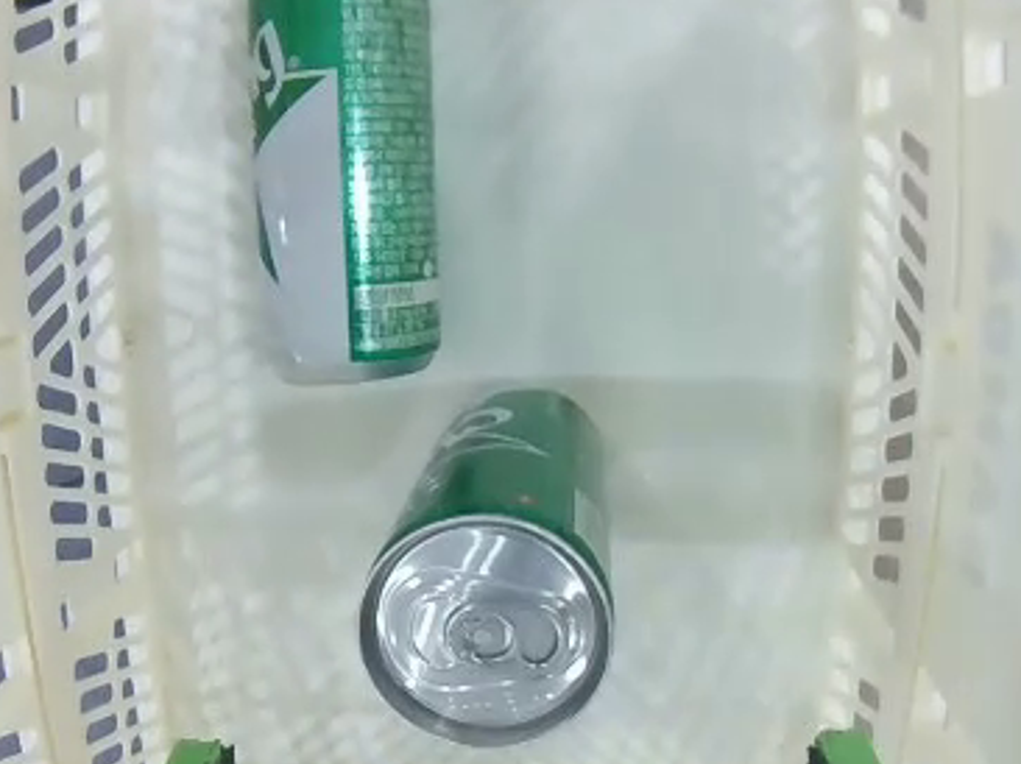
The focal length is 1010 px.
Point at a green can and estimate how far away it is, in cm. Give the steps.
Location: (489, 614)
Edge pixels: (375, 567), (606, 567)
Apparent size = 606 - 375 = 231 px
Physical size ~ 4.5 cm
Distance = focal length * physical size / apparent size = 1010 * 4.5 / 231 = 19.7 cm
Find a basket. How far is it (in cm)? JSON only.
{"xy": [868, 107], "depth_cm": 26.6}
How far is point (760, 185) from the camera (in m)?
0.290
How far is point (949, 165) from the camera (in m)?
0.207
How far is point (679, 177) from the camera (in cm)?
29.3
